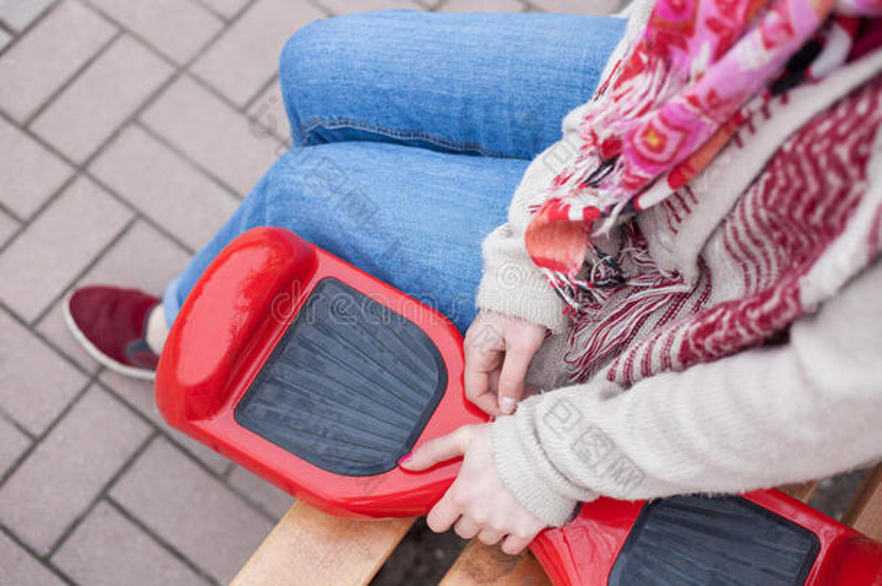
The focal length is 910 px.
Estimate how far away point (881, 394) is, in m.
0.531
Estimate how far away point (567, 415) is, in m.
0.664
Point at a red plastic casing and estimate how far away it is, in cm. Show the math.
Pixel: (249, 340)
Opposite edges: (191, 291), (443, 494)
Size in pixels = √((443 - 191)² + (494 - 291)²) = 324 px
True size ≈ 26.6 cm
Distance from the camera = focal length × true size / size in pixels = 910 × 26.6 / 324 = 74.7 cm
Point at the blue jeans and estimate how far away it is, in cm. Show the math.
Pixel: (415, 141)
Opposite edges: (164, 306), (619, 19)
Size in pixels = √((619 - 164)² + (306 - 19)²) = 538 px
True size ≈ 48.7 cm
Distance from the camera = focal length × true size / size in pixels = 910 × 48.7 / 538 = 82.4 cm
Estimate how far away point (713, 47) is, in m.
0.540
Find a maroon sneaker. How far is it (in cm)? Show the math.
Pixel: (113, 327)
Opposite edges: (78, 290), (155, 374)
Size in pixels = √((155 - 78)² + (374 - 290)²) = 114 px
True size ≈ 14.5 cm
Distance from the camera = focal length × true size / size in pixels = 910 × 14.5 / 114 = 115.7 cm
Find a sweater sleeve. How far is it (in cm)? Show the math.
Pixel: (515, 262)
Opposite edges: (516, 316), (541, 154)
Size in pixels = √((541 - 516)² + (316 - 154)²) = 164 px
True size ≈ 12.7 cm
Distance from the camera = focal length × true size / size in pixels = 910 × 12.7 / 164 = 70.5 cm
